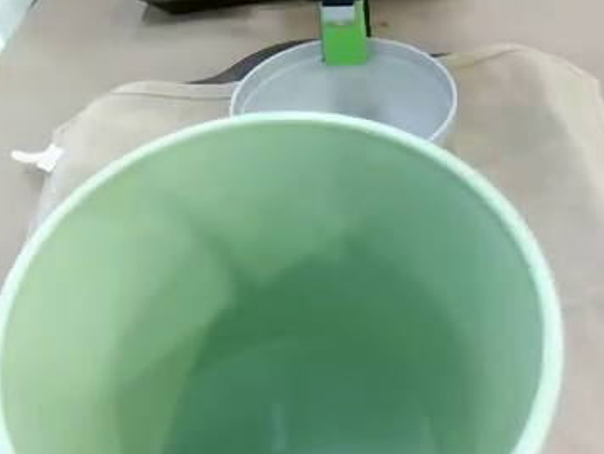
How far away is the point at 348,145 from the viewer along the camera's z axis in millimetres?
119

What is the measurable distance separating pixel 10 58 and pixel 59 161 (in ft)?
0.74

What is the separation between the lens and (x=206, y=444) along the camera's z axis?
0.16 m

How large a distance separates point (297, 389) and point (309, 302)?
3.3cm

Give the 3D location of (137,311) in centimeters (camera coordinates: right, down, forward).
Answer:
(-3.4, 1.7, 12.3)

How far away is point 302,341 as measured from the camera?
15.4 cm

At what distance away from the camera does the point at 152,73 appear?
45.5 cm

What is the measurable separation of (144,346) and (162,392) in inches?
0.59

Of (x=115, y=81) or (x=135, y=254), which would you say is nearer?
(x=135, y=254)

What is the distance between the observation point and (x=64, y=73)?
480 mm

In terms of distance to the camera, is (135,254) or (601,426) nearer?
(135,254)

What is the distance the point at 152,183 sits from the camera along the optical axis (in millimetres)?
116

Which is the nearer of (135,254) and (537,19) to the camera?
(135,254)

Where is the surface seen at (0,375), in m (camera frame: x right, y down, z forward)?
(-0.045, 0.021, 0.081)

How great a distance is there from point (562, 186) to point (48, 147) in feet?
1.10

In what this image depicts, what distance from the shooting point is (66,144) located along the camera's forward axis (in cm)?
39.3

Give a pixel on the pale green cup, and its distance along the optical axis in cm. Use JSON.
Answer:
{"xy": [285, 351], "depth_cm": 15.5}

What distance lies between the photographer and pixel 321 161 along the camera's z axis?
0.403ft
